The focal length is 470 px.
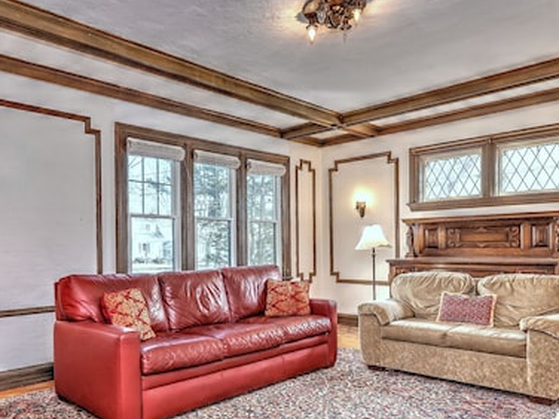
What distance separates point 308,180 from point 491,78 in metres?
2.74

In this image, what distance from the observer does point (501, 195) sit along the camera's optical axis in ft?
17.6

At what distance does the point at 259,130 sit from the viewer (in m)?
6.00

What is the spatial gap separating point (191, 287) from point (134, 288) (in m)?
0.57

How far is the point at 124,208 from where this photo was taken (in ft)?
15.0

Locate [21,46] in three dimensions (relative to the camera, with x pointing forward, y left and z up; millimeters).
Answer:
(3350, 1862, 1167)

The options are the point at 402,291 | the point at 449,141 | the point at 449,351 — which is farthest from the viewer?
the point at 449,141

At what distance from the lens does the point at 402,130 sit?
611 centimetres

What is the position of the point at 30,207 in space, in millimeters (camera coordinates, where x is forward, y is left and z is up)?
(3886, 2140, 18)

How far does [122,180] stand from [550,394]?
12.9 feet

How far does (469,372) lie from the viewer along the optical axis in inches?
146

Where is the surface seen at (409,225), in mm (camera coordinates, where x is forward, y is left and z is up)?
(5823, -1531, -206)

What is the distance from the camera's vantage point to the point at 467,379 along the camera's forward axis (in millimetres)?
3711

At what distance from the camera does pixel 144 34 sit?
3413 millimetres

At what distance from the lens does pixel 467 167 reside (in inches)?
223

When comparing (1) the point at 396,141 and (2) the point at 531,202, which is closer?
(2) the point at 531,202

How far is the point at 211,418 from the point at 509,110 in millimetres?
4383

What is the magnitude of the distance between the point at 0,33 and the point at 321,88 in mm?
2840

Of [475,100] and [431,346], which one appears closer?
[431,346]

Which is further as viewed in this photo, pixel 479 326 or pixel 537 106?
pixel 537 106

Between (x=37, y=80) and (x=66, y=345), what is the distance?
85.7 inches

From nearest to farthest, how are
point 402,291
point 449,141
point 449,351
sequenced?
1. point 449,351
2. point 402,291
3. point 449,141

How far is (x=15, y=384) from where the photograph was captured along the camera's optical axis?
3.63 m
